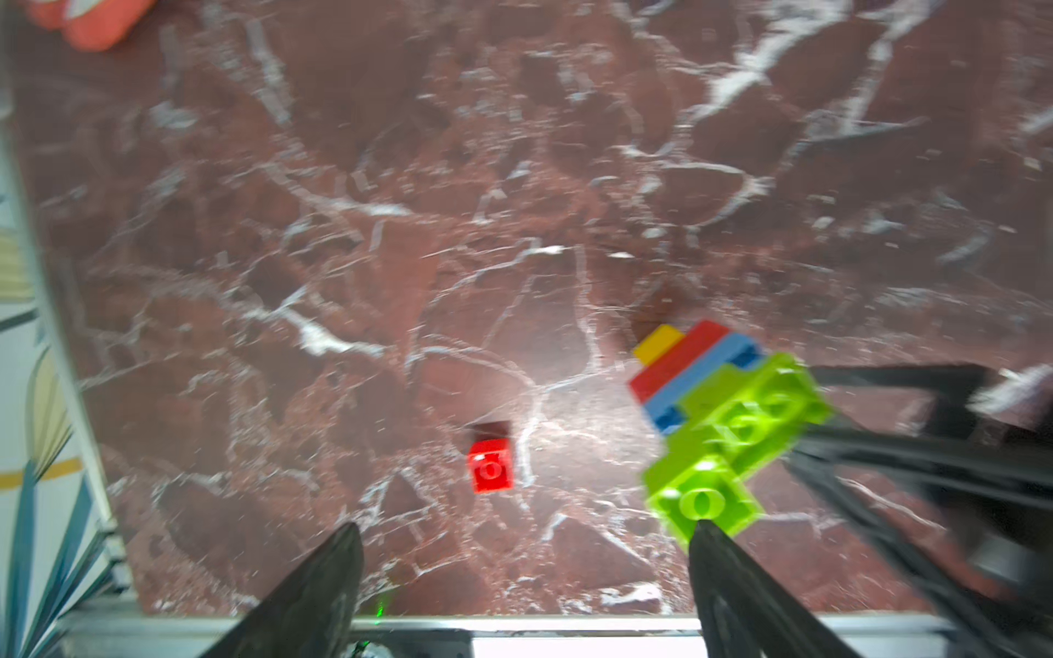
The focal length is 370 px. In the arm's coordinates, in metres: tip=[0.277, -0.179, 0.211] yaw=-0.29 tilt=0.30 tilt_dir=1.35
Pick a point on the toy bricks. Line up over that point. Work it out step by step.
Toy bricks: pixel (724, 421)
Going straight down, the gripper lands at: (531, 351)
Offset right in the picture ≈ 0.086 m
Offset up in the picture ≈ -0.001 m
Picture right, in the arm's axes = (cos(yaw), sin(yaw)) = (cos(-0.29), sin(-0.29)) = (0.958, -0.286)
Picture up, in the arm's axes = (-sin(yaw), cos(yaw)) = (0.286, 0.958)
Move = offset right × picture right + offset up × picture up = 0.086 × (0.958, -0.286) + (-0.001) × (0.286, 0.958) = (0.082, -0.026) m
Target = tip + move = (0.277, -0.179) + (0.082, -0.026) = (0.359, -0.205) m
Distance to move = √(0.082² + (-0.026)²) = 0.086 m
Lined up already (within 0.02 m)? 0.086 ≥ 0.02, so no
